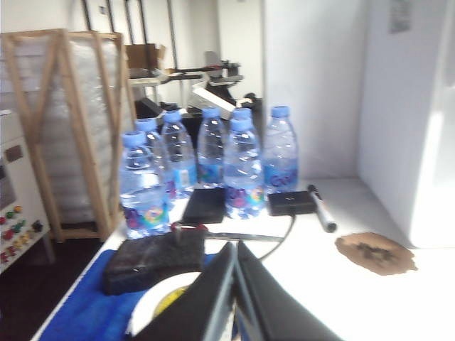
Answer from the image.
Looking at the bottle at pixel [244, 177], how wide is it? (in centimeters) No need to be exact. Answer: Probably around 6 centimeters.
